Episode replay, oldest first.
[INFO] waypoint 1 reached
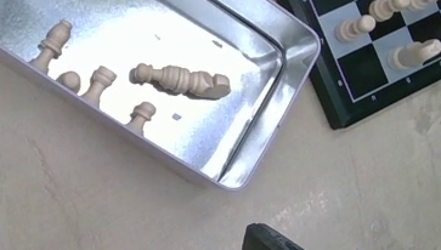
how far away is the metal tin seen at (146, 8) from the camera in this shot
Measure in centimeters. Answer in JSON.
{"estimate_cm": 35.1}
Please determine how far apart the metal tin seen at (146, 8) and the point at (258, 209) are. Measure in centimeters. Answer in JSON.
{"estimate_cm": 15.8}
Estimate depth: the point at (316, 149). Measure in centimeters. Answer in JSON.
{"estimate_cm": 39.4}
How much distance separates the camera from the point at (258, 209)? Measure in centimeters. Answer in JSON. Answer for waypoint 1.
{"estimate_cm": 37.4}
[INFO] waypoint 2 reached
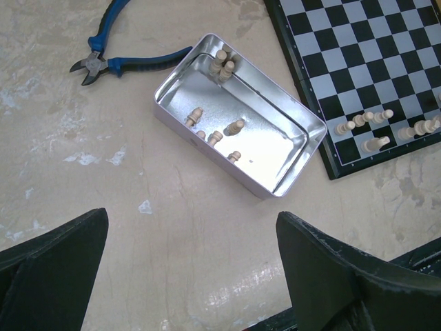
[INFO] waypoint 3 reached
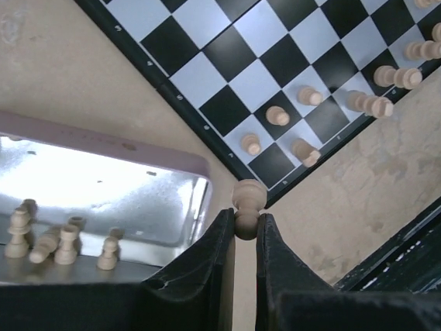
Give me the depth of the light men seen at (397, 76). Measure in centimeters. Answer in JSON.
{"estimate_cm": 24.3}
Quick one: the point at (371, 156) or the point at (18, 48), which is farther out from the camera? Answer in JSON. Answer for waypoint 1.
{"estimate": "point at (371, 156)"}
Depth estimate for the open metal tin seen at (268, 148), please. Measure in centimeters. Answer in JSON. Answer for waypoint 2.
{"estimate_cm": 40.3}
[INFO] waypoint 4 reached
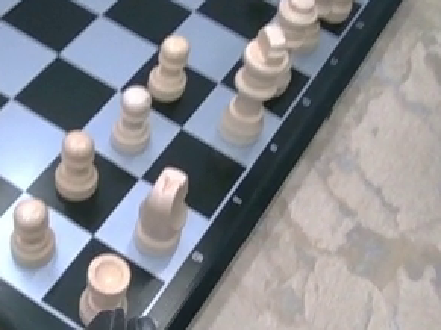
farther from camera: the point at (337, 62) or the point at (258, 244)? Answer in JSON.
{"estimate": "point at (337, 62)"}
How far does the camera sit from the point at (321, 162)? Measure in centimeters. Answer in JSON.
{"estimate_cm": 30.2}
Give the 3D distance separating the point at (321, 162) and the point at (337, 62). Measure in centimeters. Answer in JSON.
{"estimate_cm": 5.0}
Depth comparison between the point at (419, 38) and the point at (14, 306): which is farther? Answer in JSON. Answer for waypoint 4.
{"estimate": "point at (419, 38)"}
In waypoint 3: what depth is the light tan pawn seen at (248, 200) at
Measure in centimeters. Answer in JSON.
{"estimate_cm": 14.9}
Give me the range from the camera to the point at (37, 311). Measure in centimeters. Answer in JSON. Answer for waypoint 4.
{"estimate_cm": 21.6}
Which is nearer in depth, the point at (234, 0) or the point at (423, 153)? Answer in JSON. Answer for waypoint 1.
{"estimate": "point at (234, 0)"}
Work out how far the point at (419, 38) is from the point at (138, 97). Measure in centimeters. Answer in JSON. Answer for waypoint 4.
{"estimate_cm": 18.8}
